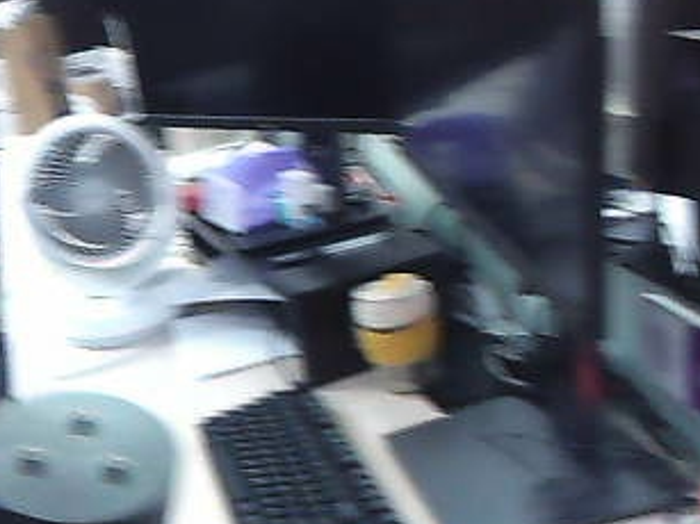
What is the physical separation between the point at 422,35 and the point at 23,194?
0.661m

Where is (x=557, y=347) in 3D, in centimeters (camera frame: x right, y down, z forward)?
(19.6, 8.2, 100.1)

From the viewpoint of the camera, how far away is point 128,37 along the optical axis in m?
1.475

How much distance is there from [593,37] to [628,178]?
1.932 feet

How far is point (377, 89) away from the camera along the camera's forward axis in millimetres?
1200

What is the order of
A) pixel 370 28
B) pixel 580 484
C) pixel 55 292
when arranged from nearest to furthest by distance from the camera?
1. pixel 580 484
2. pixel 370 28
3. pixel 55 292

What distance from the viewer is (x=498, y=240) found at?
0.853 m

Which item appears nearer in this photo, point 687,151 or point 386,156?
point 687,151

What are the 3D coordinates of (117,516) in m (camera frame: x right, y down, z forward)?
(-0.063, 0.069, 0.275)

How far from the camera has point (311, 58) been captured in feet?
4.097

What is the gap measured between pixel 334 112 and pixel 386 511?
53.9cm

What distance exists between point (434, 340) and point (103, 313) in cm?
50.3

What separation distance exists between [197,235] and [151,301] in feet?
0.509

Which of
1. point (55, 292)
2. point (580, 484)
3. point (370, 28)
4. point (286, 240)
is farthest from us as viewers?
point (55, 292)

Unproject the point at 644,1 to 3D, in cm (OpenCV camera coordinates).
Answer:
(28.1, -25.0, 105.1)

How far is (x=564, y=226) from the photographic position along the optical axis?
691mm

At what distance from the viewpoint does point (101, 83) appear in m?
2.349

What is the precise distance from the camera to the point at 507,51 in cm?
74.4

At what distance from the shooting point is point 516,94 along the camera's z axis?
0.738 meters

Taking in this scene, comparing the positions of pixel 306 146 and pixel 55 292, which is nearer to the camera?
pixel 306 146

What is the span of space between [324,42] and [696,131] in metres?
0.446

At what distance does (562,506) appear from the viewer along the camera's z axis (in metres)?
0.917

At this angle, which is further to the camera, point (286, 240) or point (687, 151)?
point (286, 240)
